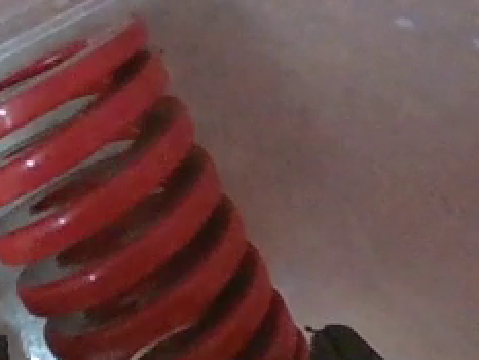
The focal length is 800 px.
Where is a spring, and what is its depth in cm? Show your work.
Pixel: (181, 342)
Edges: (40, 315), (235, 210)
Size in pixels = √((235 − 40)² + (315 − 210)²) = 221 px
True size ≈ 2.6 cm
Depth = focal length × true size / size in pixels = 800 × 2.6 / 221 = 9.4 cm
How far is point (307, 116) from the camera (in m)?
0.121
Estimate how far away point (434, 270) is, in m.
0.128
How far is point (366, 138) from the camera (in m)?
0.123
